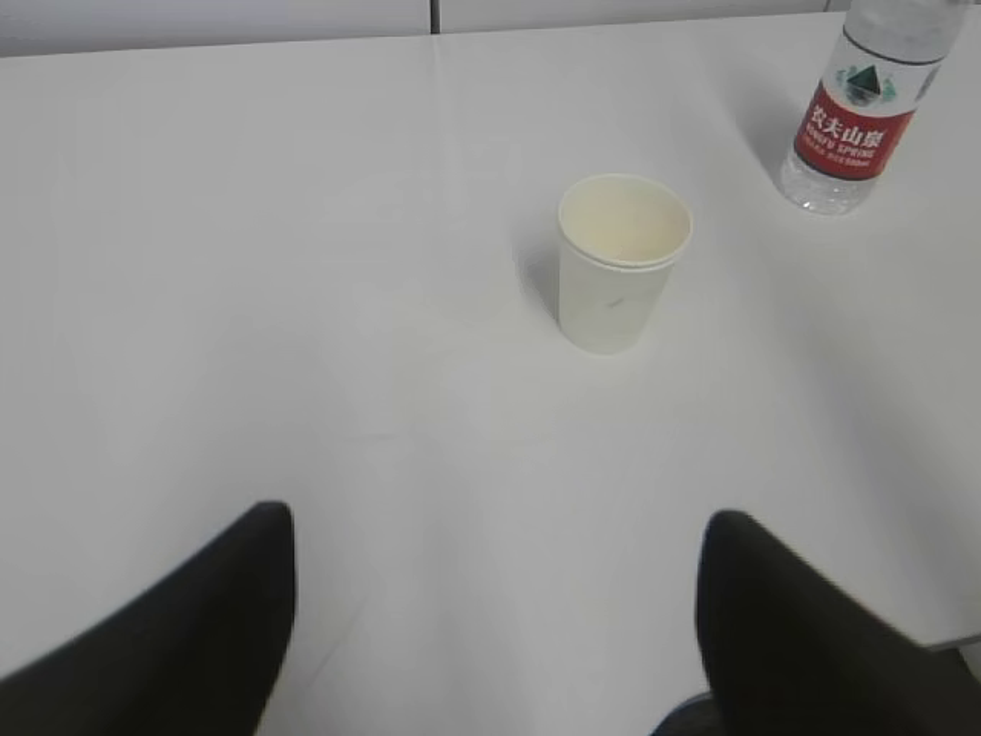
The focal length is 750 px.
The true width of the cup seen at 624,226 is six centimetres.
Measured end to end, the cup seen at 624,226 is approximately ten centimetres.
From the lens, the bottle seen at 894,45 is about forty-three centimetres away.
